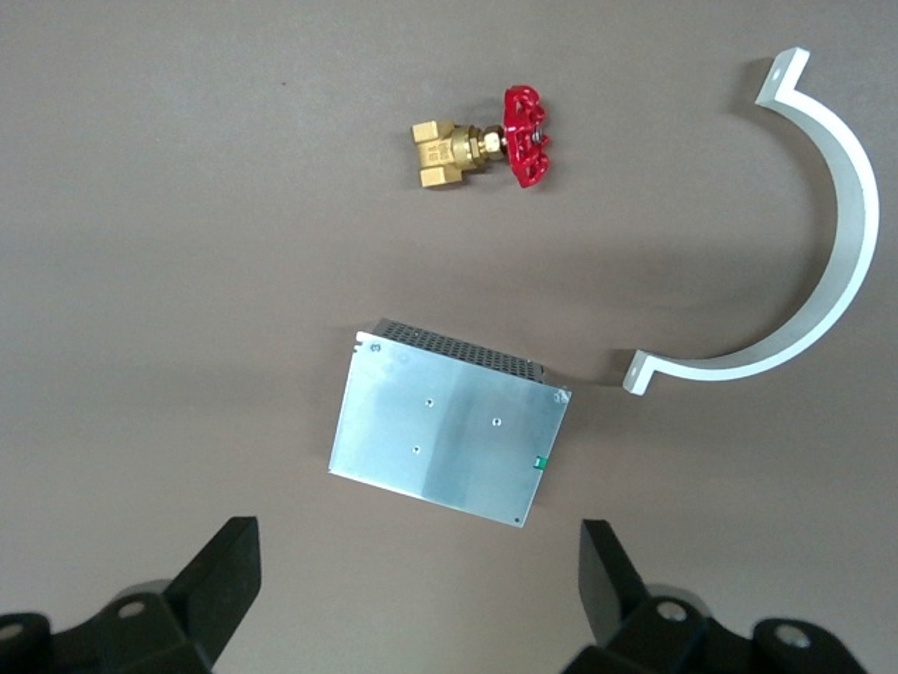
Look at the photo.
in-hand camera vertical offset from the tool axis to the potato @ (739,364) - Not in the image
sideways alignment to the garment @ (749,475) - Garment not found
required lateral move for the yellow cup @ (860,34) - No yellow cup in view
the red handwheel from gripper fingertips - 20.4 centimetres
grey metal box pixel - (449,437)
